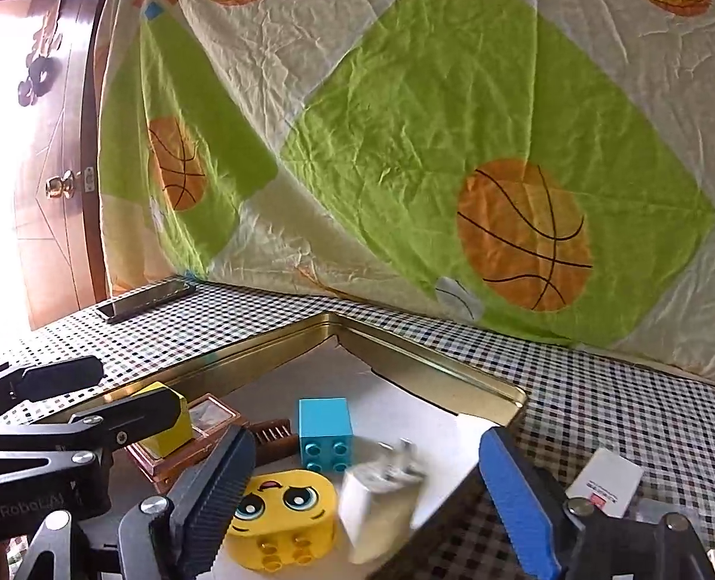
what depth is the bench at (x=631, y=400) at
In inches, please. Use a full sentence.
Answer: Seen from the camera, the bench at (x=631, y=400) lies at a depth of 11 in.
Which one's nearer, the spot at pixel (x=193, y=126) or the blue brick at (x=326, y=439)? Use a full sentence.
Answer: In the comparison between the spot at pixel (x=193, y=126) and the blue brick at (x=326, y=439), the closer to the camera is the blue brick at (x=326, y=439).
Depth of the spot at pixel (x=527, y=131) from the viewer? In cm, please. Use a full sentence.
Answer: In camera coordinates, the spot at pixel (x=527, y=131) has a depth of 32 cm.
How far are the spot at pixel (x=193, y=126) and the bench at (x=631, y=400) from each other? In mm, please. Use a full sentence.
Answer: The spot at pixel (x=193, y=126) and the bench at (x=631, y=400) are 670 mm apart.
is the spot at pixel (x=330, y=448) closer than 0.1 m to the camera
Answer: no
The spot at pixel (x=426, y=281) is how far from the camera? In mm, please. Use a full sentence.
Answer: From where the picture was taken, the spot at pixel (x=426, y=281) is about 437 mm away.
